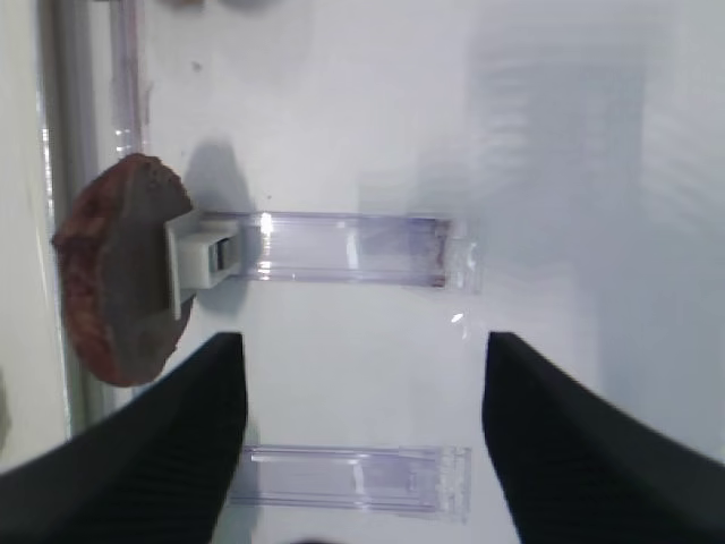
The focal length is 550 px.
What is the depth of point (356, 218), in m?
0.269
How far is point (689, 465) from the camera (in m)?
0.070
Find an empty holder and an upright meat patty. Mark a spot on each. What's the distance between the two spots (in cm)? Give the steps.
Empty holder: at (351, 481), depth ≈ 30.2 cm
Upright meat patty: at (118, 272), depth ≈ 19.4 cm
Offset across the image ≈ 14.1 cm
Depth offset = 30.2 - 19.4 = 10.8 cm
Total distance = √(offset across the image² + depth offset²) = √(14.1² + 10.8²) = 17.8 cm
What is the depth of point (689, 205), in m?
0.256
